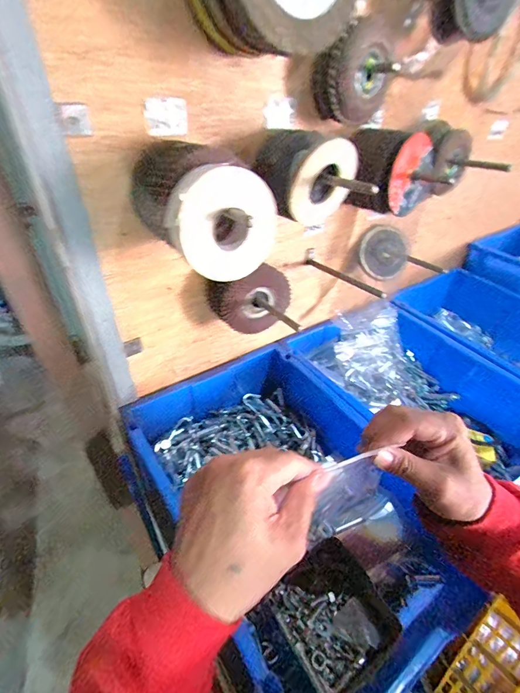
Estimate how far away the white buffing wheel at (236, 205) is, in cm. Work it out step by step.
Edge pixels: (222, 164), (222, 282)
Physical size ≈ 10.8 cm
Size in the image = 282 - 164 = 118 px
Focal length ≈ 340 px
Depth = focal length × physical size / size in the image = 340 × 10.8 / 118 = 31.1 cm
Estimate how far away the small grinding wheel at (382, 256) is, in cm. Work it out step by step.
Edge pixels: (383, 225), (383, 281)
Physical size ≈ 10.1 cm
Size in the image = 281 - 225 = 56 px
Depth = focal length × physical size / size in the image = 340 × 10.1 / 56 = 61.3 cm
